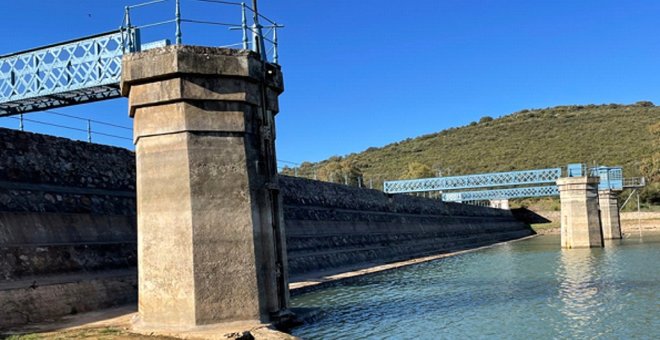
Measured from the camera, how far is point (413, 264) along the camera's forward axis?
104ft

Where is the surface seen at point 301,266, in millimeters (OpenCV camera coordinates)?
(-1086, 3677, 24547)

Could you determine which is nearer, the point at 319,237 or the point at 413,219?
the point at 319,237

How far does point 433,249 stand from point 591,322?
3311 cm

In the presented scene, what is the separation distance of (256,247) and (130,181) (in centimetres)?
970

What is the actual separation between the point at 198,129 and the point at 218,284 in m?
2.33

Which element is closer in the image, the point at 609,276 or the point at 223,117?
the point at 223,117

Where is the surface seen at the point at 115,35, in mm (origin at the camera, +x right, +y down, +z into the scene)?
(-8288, -5197, 24891)

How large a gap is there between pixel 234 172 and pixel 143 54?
227 centimetres

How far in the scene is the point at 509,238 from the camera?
69500 millimetres

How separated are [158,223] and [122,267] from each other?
672 cm

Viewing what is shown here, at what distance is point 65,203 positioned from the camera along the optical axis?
603 inches

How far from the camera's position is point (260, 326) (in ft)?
31.0

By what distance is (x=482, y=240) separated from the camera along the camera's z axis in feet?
198

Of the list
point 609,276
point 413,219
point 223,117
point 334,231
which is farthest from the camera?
point 413,219

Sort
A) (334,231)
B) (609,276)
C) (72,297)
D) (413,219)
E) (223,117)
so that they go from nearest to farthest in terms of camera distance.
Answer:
(223,117), (72,297), (609,276), (334,231), (413,219)

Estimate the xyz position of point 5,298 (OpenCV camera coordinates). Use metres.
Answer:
(-5.78, 2.29, 11.48)

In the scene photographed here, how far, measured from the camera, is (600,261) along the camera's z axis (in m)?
29.5

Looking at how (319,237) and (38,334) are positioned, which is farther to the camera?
(319,237)

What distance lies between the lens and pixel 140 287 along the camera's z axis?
32.0 ft

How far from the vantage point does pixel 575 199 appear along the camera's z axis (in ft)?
136

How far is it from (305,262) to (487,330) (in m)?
13.7

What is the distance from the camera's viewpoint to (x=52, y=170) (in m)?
15.6
